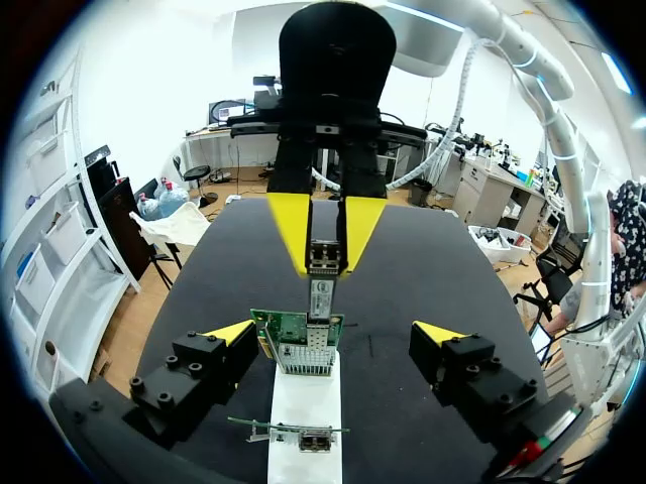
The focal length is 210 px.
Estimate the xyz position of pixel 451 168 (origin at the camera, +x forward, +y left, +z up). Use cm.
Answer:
(209.3, -139.3, 91.3)

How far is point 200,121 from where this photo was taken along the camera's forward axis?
2.124 meters

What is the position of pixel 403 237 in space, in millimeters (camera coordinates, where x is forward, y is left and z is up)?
(471, -162, 21)

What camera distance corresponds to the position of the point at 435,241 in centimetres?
47.1

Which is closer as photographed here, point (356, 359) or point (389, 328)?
point (356, 359)

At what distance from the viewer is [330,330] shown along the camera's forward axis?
0.150 meters

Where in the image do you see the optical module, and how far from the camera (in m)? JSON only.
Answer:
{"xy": [321, 266], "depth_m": 0.112}

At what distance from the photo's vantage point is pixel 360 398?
0.211m

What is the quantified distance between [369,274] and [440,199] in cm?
249.1

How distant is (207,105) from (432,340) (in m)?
3.431

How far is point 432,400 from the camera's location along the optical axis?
203mm

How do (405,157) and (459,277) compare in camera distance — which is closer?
(459,277)

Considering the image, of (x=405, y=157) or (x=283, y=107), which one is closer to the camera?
(x=283, y=107)

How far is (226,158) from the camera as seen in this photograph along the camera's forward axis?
8.457ft

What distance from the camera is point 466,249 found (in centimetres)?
45.6

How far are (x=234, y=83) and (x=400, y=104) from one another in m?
2.227

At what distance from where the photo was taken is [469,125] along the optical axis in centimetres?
213.9

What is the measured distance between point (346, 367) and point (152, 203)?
190.4 centimetres
